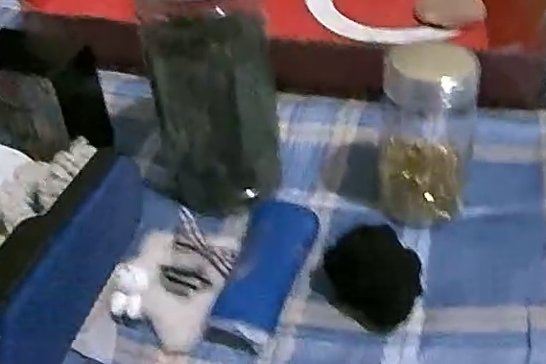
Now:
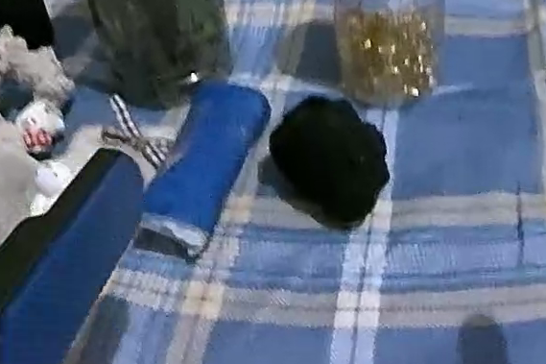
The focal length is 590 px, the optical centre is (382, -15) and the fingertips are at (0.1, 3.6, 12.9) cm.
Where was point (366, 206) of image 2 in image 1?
[402, 314]
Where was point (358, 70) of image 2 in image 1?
[396, 195]
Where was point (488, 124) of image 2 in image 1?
[506, 245]
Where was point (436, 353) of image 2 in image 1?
out of view
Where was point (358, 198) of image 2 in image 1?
[396, 309]
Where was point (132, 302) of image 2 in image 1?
out of view
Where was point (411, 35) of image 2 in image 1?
[444, 167]
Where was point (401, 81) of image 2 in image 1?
[434, 206]
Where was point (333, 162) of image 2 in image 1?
[378, 280]
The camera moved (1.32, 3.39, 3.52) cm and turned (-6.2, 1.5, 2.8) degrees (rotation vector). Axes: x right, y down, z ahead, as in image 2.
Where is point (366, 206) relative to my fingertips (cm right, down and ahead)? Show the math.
In image 1: (402, 314)
Lens distortion: too large to triangulate
Depth by eye ≈ 17.7 cm
Right of the camera ≈ -0.5 cm
Down from the camera ≈ 7.0 cm
Offset = (right, down, depth) - fingertips = (-0.5, 7.0, 17.7) - (0.1, 3.6, 12.9) = (-0.6, 3.4, 4.8) cm
Would the fingertips close on that exact spot? no
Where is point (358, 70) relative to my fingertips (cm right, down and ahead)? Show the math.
In image 1: (396, 195)
Lens distortion: too large to triangulate
Depth by eye ≈ 22.9 cm
Right of the camera = (x - centre x) · depth / focal length = (358 - 382) · 22.9 / 590 = -0.9 cm
Down from the camera = (y - centre y) · depth / focal length = (70 - (-15)) · 22.9 / 590 = 3.3 cm
Offset = (right, down, depth) - fingertips = (-0.9, 3.3, 22.9) - (0.1, 3.6, 12.9) = (-1.0, -0.3, 10.0) cm
Would the fingertips close on that exact spot? no
